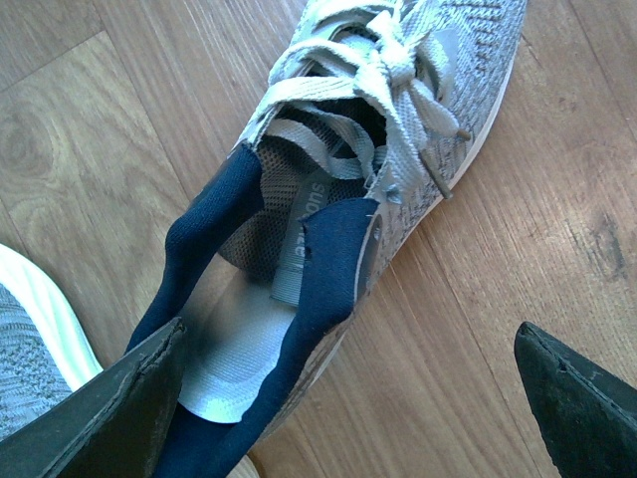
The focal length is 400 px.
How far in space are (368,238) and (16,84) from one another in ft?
0.800

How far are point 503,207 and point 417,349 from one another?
85mm

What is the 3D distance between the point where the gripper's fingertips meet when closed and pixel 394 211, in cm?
4.8

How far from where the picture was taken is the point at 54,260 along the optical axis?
232 millimetres

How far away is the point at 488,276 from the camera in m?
0.203

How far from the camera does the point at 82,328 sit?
0.765ft

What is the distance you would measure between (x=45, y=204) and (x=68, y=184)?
19mm

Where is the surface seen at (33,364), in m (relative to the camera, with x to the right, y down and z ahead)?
(-0.159, 0.068, 0.219)

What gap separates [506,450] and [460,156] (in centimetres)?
15.8

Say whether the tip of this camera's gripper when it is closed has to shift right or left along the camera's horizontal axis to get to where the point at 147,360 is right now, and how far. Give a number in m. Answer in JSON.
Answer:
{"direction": "left", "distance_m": 0.042}

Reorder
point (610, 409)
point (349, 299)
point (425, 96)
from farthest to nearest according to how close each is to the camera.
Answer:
point (425, 96) > point (349, 299) > point (610, 409)

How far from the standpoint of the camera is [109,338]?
0.759ft

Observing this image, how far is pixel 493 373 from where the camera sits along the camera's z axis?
0.207 m

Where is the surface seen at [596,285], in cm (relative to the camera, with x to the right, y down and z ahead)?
(13.9, 2.1, 19.7)

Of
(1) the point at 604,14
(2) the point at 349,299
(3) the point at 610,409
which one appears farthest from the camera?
(1) the point at 604,14

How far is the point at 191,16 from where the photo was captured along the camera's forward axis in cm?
21.4

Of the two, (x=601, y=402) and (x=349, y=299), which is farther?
(x=349, y=299)

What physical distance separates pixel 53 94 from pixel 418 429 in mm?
280

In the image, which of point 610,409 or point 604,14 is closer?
point 610,409

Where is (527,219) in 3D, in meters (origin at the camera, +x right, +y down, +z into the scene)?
(0.105, -0.012, 0.198)

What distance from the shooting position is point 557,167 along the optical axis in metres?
0.195

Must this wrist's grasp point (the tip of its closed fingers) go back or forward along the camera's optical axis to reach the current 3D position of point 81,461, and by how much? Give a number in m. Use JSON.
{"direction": "back", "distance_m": 0.040}

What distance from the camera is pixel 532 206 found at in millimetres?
198

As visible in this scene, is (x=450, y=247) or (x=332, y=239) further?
(x=450, y=247)

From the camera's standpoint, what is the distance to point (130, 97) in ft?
0.724

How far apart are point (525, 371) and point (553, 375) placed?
0.012 meters

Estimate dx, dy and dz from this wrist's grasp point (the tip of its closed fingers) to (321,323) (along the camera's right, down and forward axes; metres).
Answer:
(-0.007, -0.003, -0.003)
